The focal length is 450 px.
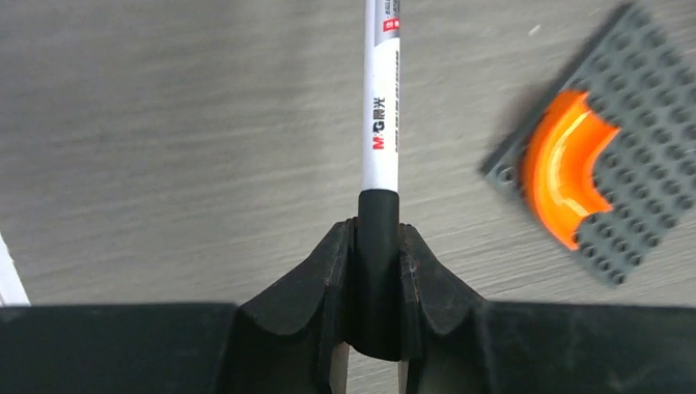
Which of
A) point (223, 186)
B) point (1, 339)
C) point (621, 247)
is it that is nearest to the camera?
point (1, 339)

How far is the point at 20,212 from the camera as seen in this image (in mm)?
234

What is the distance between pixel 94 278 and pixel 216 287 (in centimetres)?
6.2

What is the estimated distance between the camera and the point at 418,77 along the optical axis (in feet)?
0.777

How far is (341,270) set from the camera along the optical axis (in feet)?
0.338

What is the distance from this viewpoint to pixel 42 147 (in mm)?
226

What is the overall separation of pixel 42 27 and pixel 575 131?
26.5 cm

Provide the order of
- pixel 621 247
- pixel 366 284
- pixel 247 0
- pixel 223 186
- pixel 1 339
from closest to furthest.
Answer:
pixel 1 339 → pixel 366 284 → pixel 247 0 → pixel 223 186 → pixel 621 247

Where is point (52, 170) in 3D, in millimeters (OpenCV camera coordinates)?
(-146, -13, 230)

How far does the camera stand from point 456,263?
273mm

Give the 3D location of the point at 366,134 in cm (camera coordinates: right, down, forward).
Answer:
(0.5, -1.7, 11.9)

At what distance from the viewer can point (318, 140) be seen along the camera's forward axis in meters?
0.241

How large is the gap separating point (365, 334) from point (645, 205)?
0.244 metres

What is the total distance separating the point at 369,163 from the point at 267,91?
131mm

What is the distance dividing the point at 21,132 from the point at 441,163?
0.212 metres

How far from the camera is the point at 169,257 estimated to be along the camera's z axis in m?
0.250

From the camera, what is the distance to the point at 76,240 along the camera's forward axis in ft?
0.792

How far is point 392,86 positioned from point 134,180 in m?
0.169

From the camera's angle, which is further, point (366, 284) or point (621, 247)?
point (621, 247)

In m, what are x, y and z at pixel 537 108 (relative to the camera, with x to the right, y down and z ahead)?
(0.108, -0.050, 0.245)

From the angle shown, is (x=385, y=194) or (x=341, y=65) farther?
(x=341, y=65)

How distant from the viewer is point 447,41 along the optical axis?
0.765 feet
